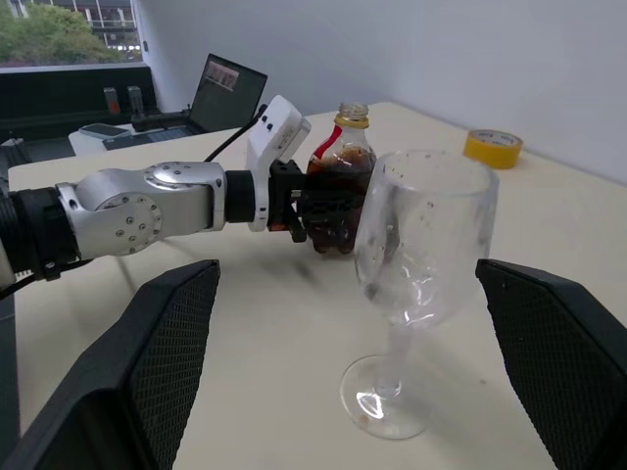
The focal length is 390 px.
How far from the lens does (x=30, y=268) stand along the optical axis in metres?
0.267

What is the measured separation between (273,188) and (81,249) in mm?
159

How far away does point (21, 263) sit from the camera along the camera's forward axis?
26.2cm

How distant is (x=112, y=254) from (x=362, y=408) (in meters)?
0.222

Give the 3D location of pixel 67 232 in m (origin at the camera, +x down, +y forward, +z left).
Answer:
(-0.002, 0.273, 0.172)

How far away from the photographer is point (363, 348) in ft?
1.037

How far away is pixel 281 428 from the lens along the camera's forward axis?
0.259 metres

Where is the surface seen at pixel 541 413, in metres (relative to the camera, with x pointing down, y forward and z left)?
(0.036, 0.077, -0.047)

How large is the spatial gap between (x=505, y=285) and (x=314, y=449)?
0.206 m

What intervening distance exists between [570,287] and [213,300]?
0.263ft

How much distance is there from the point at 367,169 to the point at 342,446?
233 millimetres

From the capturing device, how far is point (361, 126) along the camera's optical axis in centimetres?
35.7

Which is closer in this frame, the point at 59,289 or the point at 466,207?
the point at 466,207

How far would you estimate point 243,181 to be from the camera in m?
0.341

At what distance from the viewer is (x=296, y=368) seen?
0.298 m

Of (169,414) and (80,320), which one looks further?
(80,320)

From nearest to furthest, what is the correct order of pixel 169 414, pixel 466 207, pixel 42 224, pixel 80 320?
pixel 169 414 < pixel 466 207 < pixel 42 224 < pixel 80 320

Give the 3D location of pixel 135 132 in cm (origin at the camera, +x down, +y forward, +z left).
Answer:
(-27.8, 103.3, 46.4)

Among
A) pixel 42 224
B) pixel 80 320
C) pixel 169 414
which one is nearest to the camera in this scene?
pixel 169 414

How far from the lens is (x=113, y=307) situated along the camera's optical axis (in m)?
0.344

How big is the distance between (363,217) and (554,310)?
138 mm

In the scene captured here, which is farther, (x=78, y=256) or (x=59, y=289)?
(x=59, y=289)

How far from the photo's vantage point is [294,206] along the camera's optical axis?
0.368 meters
